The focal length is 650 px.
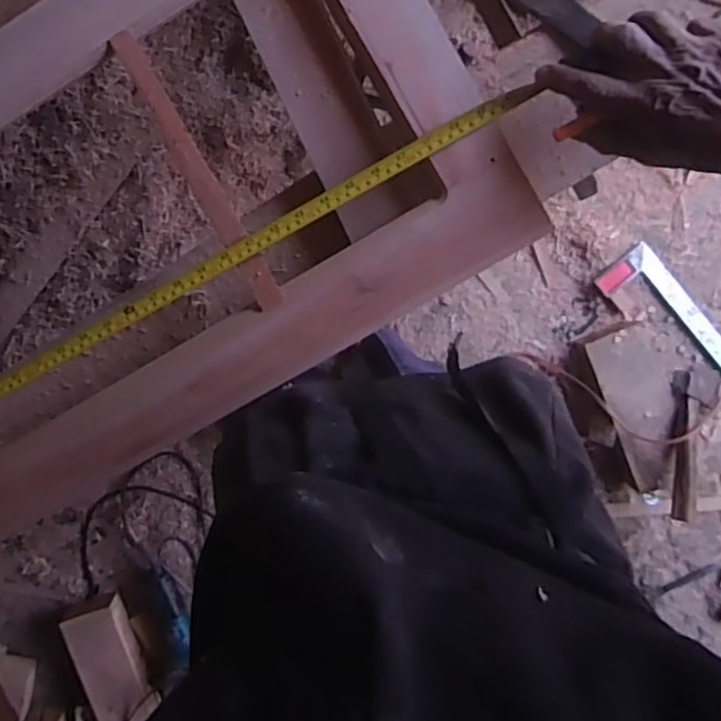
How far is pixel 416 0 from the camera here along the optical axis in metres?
0.531

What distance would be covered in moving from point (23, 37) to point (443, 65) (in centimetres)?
37.1

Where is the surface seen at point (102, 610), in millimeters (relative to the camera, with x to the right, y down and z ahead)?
(-550, 523, 1380)

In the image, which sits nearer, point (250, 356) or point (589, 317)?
point (250, 356)

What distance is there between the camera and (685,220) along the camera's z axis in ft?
4.277

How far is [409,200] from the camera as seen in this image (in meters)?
0.587

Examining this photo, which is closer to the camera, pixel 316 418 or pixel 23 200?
pixel 316 418

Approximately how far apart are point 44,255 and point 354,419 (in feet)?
2.874

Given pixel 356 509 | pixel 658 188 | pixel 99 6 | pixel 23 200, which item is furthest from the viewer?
pixel 658 188

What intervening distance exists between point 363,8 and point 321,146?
122 millimetres

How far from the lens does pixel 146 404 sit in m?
0.580

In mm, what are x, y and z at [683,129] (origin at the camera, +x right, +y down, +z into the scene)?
(231, -170, 497)

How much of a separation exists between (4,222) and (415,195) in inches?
32.63

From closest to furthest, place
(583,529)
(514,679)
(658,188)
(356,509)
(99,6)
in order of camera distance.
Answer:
1. (514,679)
2. (356,509)
3. (583,529)
4. (99,6)
5. (658,188)

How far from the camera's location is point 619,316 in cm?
134.4

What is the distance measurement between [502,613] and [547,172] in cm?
43.9

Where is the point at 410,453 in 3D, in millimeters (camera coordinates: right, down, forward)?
(29, 60, 455)

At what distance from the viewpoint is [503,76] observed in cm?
58.9

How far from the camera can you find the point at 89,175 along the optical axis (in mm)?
1041

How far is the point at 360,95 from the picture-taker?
0.571 m

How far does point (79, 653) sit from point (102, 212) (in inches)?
36.99

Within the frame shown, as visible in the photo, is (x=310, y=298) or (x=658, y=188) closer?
(x=310, y=298)

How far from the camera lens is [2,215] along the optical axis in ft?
3.427
